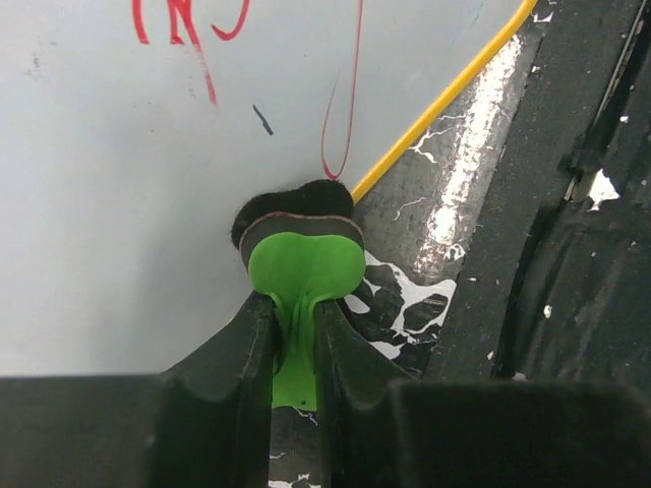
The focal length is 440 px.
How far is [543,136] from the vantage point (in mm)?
159

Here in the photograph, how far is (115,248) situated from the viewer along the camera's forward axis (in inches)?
6.67

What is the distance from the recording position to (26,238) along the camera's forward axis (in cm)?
17.1

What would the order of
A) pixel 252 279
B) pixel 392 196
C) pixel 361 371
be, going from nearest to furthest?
1. pixel 361 371
2. pixel 252 279
3. pixel 392 196

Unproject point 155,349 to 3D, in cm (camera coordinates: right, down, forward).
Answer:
(-6.9, 4.2, 17.2)

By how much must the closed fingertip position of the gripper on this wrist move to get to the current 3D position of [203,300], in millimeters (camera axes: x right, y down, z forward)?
(-37, 3, 20)

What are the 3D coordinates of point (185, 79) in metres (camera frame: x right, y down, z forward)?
(-0.053, -0.062, 0.162)

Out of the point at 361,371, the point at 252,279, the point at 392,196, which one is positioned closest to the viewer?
the point at 361,371

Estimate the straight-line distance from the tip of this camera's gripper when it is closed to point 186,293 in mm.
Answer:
48

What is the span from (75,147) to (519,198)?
16.9 cm

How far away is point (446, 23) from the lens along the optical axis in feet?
0.510

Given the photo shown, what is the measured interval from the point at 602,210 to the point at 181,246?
155 millimetres

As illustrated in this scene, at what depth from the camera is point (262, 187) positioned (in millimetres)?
164

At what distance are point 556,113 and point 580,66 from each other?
0.056 ft

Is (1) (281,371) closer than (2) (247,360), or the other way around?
(2) (247,360)

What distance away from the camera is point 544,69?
15.6 centimetres

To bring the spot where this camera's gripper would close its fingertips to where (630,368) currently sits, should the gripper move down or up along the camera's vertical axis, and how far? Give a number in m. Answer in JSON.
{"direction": "down", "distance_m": 0.026}

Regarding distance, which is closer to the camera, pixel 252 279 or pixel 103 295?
pixel 252 279

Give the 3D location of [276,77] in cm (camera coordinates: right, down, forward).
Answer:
(-1.8, -6.1, 16.0)

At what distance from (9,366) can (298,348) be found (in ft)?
0.451

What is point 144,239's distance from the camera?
0.168 m

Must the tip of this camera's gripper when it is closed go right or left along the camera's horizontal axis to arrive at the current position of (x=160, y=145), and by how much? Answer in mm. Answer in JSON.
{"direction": "left", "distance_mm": 52}

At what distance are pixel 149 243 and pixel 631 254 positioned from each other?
0.584 ft

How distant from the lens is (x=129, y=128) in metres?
0.165

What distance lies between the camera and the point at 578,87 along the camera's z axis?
0.516 feet

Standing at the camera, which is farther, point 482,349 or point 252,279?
point 482,349
